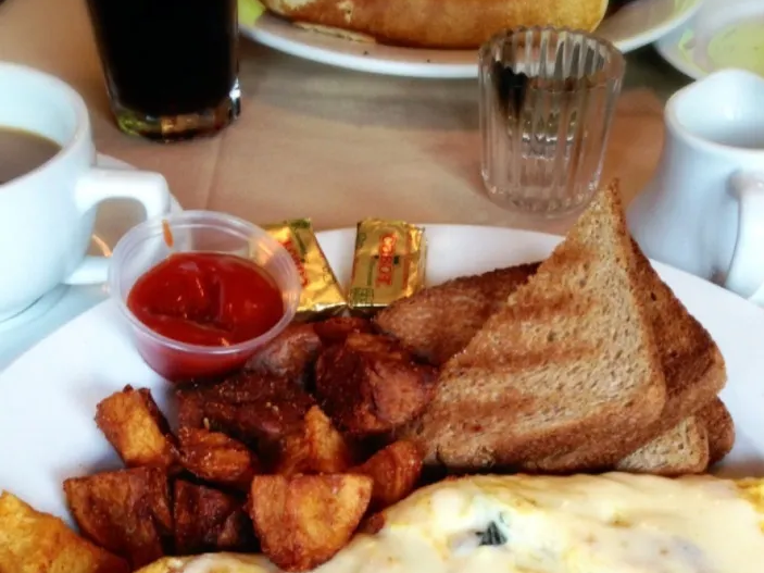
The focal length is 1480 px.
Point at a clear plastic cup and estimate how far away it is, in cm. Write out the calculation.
Position in the image: (197, 240)
Opposite edges: (132, 327), (273, 238)
Apparent size = √((273 - 132)² + (327 - 238)²) = 167 px
Actual size ≈ 5.8 cm
Depth = focal length · actual size / apparent size = 1480 · 5.8 / 167 = 51.4 cm
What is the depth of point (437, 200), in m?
0.618
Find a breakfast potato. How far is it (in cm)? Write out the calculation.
Position in the image: (246, 409)
Opposite edges: (177, 405), (305, 411)
Apparent size = √((305 - 177)² + (411 - 405)²) = 128 px
Actual size ≈ 4.1 cm
Depth = focal length · actual size / apparent size = 1480 · 4.1 / 128 = 47.4 cm
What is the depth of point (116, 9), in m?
0.569
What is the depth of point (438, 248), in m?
0.537
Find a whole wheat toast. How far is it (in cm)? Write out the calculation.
Position in the image: (555, 361)
Opposite edges: (468, 468), (636, 263)
Apparent size = √((636 - 468)² + (468 - 263)²) = 265 px
Actual size ≈ 8.8 cm
Depth = focal length · actual size / apparent size = 1480 · 8.8 / 265 = 49.1 cm
